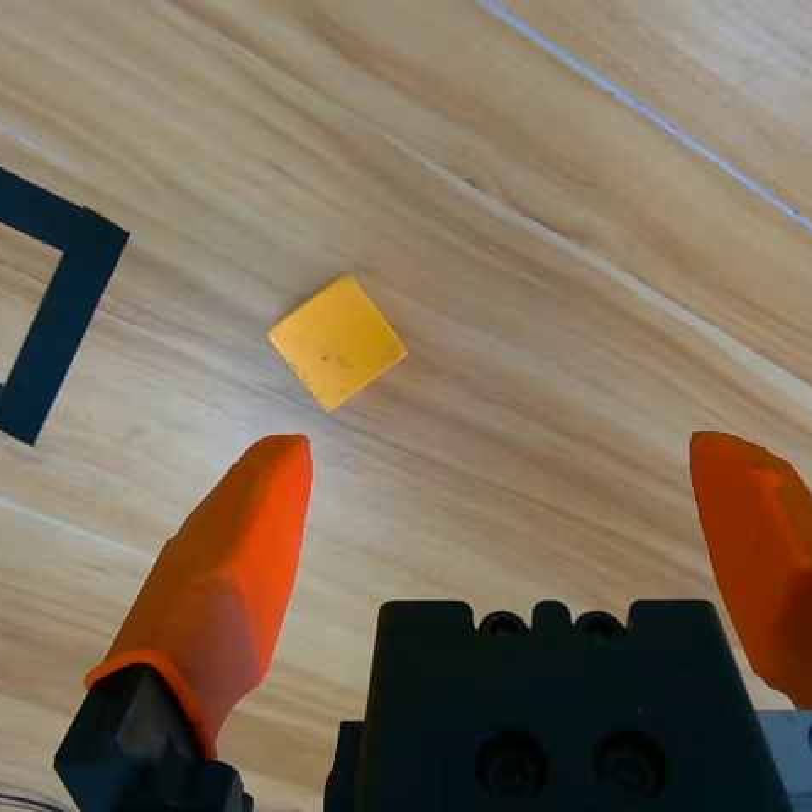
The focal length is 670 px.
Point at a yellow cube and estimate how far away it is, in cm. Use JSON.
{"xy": [337, 340], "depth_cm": 28.9}
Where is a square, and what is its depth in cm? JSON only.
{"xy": [53, 322], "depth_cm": 27.5}
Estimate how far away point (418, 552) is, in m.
0.328
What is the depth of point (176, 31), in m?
0.259
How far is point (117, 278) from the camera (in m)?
0.276
